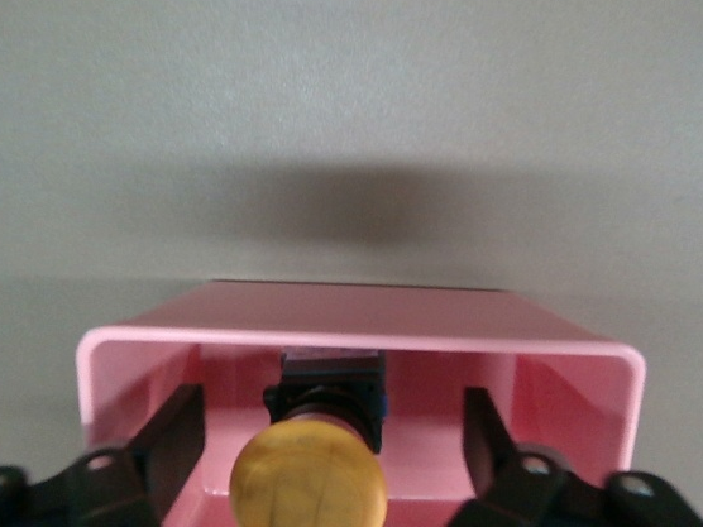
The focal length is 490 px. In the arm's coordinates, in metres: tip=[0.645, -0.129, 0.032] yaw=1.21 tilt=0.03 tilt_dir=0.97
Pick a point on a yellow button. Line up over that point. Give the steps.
Yellow button: at (306, 483)
Spot straight below the gripper: (337, 403)
Gap right in the picture: about -0.006 m
Gap up in the picture: about 0.005 m, ignoring height (the point only appears below the landing spot because of the viewpoint)
Picture right, in the arm's axes = (cos(yaw), sin(yaw)) = (cos(1.21), sin(1.21)) = (0.353, 0.936)
Picture up, in the arm's axes = (-sin(yaw), cos(yaw)) = (-0.936, 0.353)
Move = gap right * picture right + gap up * picture up = -0.006 * (0.353, 0.936) + 0.005 * (-0.936, 0.353) = (-0.007, -0.004) m
New position = tip + move = (0.645, -0.129) + (-0.007, -0.004) = (0.638, -0.133) m
Length of the move = sqrt((-0.007)^2 + (-0.004)^2) = 0.008 m
Lined up before moving (within 0.02 m)? 0.008 < 0.02, so yes
